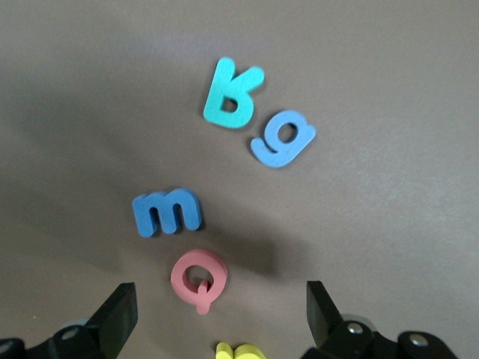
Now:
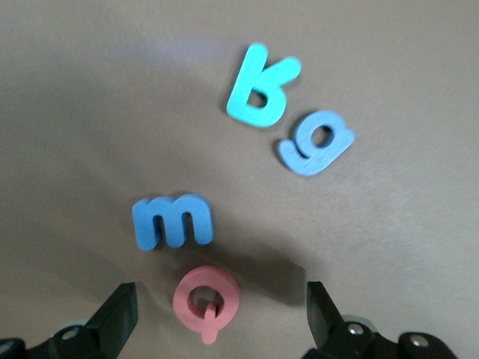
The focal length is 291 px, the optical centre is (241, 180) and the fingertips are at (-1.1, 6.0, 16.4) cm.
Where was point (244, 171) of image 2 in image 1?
[223, 166]
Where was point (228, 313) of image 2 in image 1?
[218, 288]
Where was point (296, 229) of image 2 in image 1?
[273, 215]
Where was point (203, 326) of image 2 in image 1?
[198, 299]
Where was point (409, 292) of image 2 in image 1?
[380, 266]
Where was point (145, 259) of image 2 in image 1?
[145, 243]
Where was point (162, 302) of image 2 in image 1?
[162, 279]
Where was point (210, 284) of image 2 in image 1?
[201, 264]
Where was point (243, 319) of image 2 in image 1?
[232, 293]
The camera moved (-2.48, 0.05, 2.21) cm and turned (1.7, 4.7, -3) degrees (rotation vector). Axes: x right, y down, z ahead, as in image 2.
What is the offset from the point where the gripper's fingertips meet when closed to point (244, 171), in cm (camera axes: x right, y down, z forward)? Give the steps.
In image 1: (223, 166)
Lens distortion: small
Without the rotation = (223, 166) rotated by (-1.7, -4.7, 3) degrees = (199, 173)
Shift in x = 199 - 244 = -45 px
Pixels from centre = 199 - 241 = -42 px
Depth = (focal length · move right - pixels from centre · move ahead) / shift = (291 · (-2.48) - (-42) · 2.21) / (-45) = (-721.68 - (-92.82)) / (-45) = -628.86 / (-45) = 14.0 cm
Right of the camera = (x - centre x) · depth / focal length = (244 - 241) · 14.0 / 291 = 0.1 cm
Down from the camera = (y - centre y) · depth / focal length = (171 - 180) · 14.0 / 291 = -0.4 cm
From the fingertips = (right, down, depth) - fingertips = (0.1, -0.4, 14.0) - (-1.1, 6.0, 16.4) = (1.2, -6.4, -2.4) cm
Would closing now pinch that exact spot? no
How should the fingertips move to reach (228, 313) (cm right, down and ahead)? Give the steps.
In image 1: (218, 288)
Lens distortion: small
Without the rotation = (218, 288) rotated by (-1.7, -4.7, 3) degrees = (187, 297)
Shift in x = 187 - 228 = -41 px
Pixels from centre = 187 - 241 = -54 px
Depth = (focal length · move right - pixels from centre · move ahead) / shift = (291 · (-2.48) - (-54) · 2.21) / (-41) = (-721.68 - (-119.34)) / (-41) = -602.34 / (-41) = 14.7 cm
Right of the camera = (x - centre x) · depth / focal length = (228 - 241) · 14.7 / 291 = -0.7 cm
Down from the camera = (y - centre y) · depth / focal length = (313 - 180) · 14.7 / 291 = 6.7 cm
From the fingertips = (right, down, depth) - fingertips = (-0.7, 6.7, 14.7) - (-1.1, 6.0, 16.4) = (0.4, 0.7, -1.7) cm
Would closing now pinch that exact spot? yes
